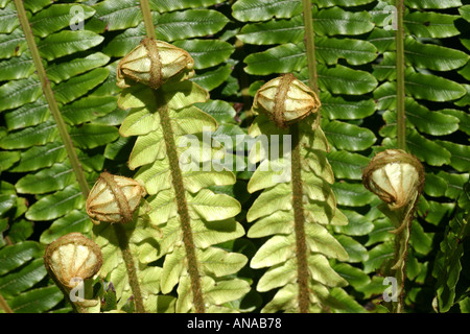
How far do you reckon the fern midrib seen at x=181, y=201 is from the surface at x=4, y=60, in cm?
about 11 cm

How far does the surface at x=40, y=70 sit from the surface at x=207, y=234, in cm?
about 12 cm

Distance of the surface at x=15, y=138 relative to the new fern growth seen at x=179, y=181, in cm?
about 9 cm

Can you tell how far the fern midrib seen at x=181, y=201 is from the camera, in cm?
about 40 cm

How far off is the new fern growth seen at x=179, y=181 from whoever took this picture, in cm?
about 39 cm

